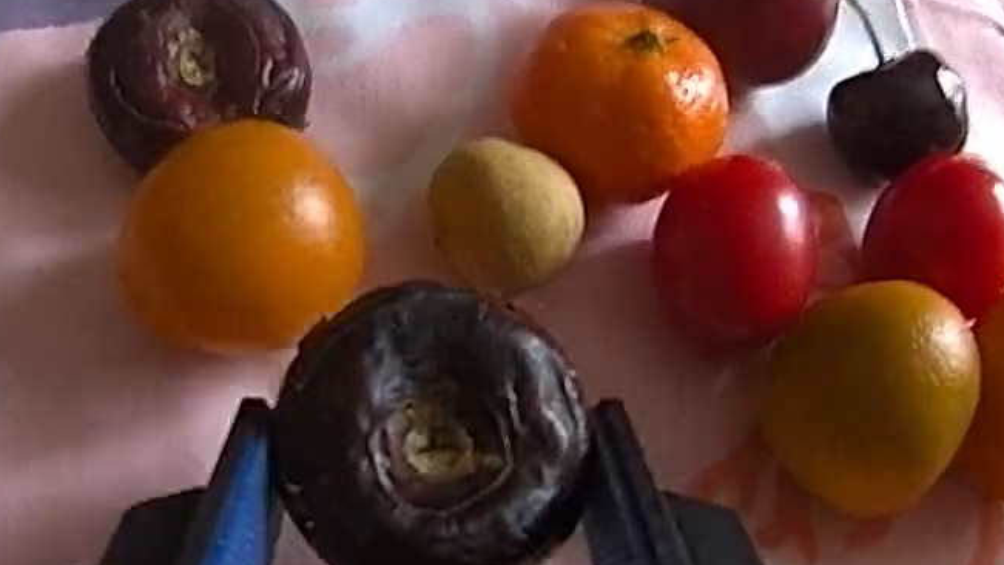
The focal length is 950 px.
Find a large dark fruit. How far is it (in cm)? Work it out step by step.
Location: (431, 429)
Edges: (291, 513), (572, 372)
Apparent size = √((572 − 291)² + (513 − 372)²) = 314 px
True size ≈ 3.8 cm
Depth = focal length × true size / apparent size = 950 × 3.8 / 314 = 11.5 cm
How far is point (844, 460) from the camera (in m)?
0.128
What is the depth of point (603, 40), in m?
0.160
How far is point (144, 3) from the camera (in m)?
0.166
